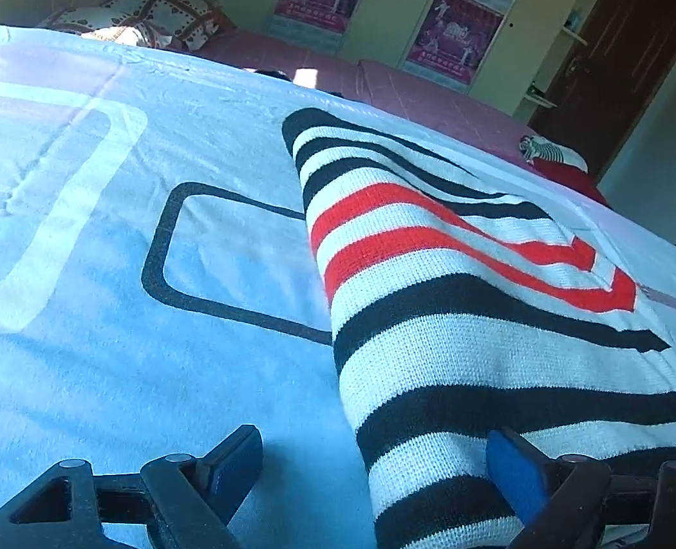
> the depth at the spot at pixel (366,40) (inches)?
94.4 inches
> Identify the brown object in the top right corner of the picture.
A door
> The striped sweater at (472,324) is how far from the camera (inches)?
6.6 inches
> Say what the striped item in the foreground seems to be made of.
It seems to be made of knitted fabric.
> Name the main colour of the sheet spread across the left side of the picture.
Light blue
